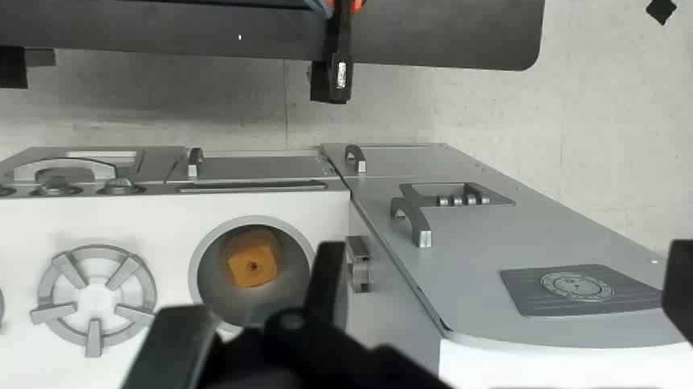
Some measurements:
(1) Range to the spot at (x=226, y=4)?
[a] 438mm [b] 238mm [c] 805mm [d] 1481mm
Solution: a
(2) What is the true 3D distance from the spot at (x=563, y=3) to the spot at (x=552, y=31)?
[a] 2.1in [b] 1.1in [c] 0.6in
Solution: a
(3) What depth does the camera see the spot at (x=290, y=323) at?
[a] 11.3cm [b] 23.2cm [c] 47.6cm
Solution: a
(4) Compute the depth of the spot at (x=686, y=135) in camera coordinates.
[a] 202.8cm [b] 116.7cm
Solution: b
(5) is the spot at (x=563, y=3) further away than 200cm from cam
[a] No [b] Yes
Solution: a
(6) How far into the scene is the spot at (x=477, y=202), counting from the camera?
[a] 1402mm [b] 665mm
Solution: b
